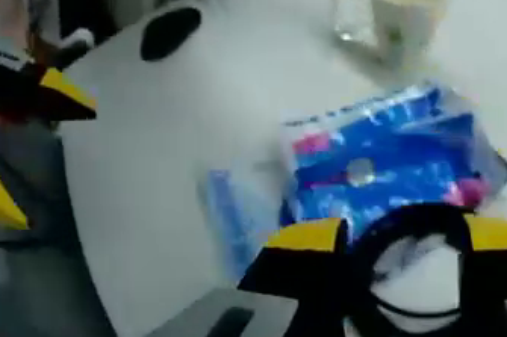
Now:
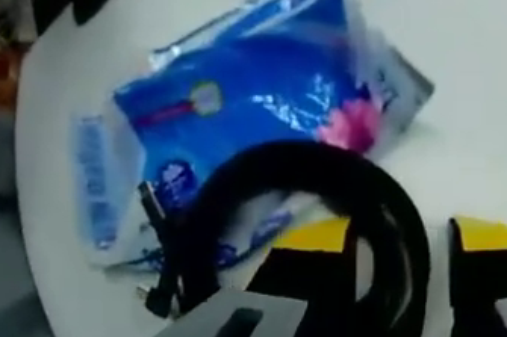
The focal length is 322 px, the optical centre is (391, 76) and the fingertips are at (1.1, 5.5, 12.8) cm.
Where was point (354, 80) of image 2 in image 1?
[469, 167]
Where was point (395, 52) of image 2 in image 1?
[494, 150]
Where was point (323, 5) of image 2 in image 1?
[456, 119]
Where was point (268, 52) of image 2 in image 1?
[411, 144]
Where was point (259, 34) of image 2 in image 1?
[407, 132]
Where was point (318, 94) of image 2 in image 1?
[443, 174]
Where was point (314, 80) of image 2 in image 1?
[442, 165]
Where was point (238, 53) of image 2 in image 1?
[389, 143]
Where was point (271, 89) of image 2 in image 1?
[412, 169]
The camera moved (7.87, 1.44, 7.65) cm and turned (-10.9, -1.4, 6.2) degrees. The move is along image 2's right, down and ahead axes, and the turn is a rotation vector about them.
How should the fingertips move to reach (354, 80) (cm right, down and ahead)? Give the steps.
Same point in image 1: (469, 167)
Lens distortion: small
With the camera's turn undone = (469, 167) rotated by (10.9, 1.4, -6.2) degrees = (481, 95)
Disparity in x = 481 − 354 = 127 px
Pixels from centre = 481 − 391 = 90 px
Depth = (focal length × move right − pixels from centre × move ahead) ÷ disparity = (322 × 7.87 − 90 × 7.65) ÷ 127 = (2534.14 − 688.5) ÷ 127 = 1845.64 ÷ 127 = 14.5 cm
Right of the camera = (x − centre x) × depth ÷ focal length = (354 − 391) × 14.5 ÷ 322 = -1.7 cm
Down from the camera = (y − centre y) × depth ÷ focal length = (80 − 76) × 14.5 ÷ 322 = 0.2 cm
Offset = (right, down, depth) − fingertips = (-1.7, 0.2, 14.5) − (1.1, 5.5, 12.8) = (-2.8, -5.3, 1.7) cm
If I closed now, would that point be between the fingertips? no
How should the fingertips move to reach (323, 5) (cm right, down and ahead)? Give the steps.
Same point in image 1: (456, 119)
Lens distortion: small
With the camera's turn undone = (456, 119) rotated by (10.9, 1.4, -6.2) degrees = (465, 50)
Disparity in x = 465 − 323 = 142 px
Pixels from centre = 465 − 391 = 74 px
Depth = (focal length × move right − pixels from centre × move ahead) ÷ disparity = (322 × 7.87 − 74 × 7.65) ÷ 142 = (2534.14 − 566.1) ÷ 142 = 1968.04 ÷ 142 = 13.9 cm
Right of the camera ≈ -3.1 cm
Down from the camera ≈ -3.2 cm
Offset = (right, down, depth) − fingertips = (-3.1, -3.2, 13.9) − (1.1, 5.5, 12.8) = (-4.2, -8.7, 1.1) cm
If I closed now, would that point be between the fingertips? no
